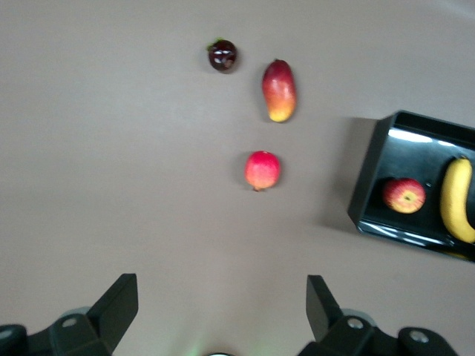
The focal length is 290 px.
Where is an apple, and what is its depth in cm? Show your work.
Pixel: (403, 193)
Opposite edges: (404, 178), (404, 213)
Size in the image = 213 - 178 = 35 px
Real size ≈ 7.1 cm
Distance = focal length * real size / size in the image = 290 * 7.1 / 35 = 58.8 cm
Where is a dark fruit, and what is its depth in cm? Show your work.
Pixel: (221, 52)
Opposite edges: (211, 65), (233, 43)
Size in the image = sqrt((233 - 211)^2 + (65 - 43)^2) = 31 px
Real size ≈ 6.0 cm
Distance = focal length * real size / size in the image = 290 * 6.0 / 31 = 56.1 cm
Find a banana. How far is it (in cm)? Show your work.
Pixel: (456, 185)
Opposite edges: (454, 160), (458, 238)
Size in the image = sqrt((458 - 454)^2 + (238 - 160)^2) = 78 px
Real size ≈ 16.7 cm
Distance = focal length * real size / size in the image = 290 * 16.7 / 78 = 62.1 cm
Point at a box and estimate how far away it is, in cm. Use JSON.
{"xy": [414, 146], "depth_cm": 61.9}
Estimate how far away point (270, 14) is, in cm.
60.0
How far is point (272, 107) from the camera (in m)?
0.586
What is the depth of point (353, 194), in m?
0.639
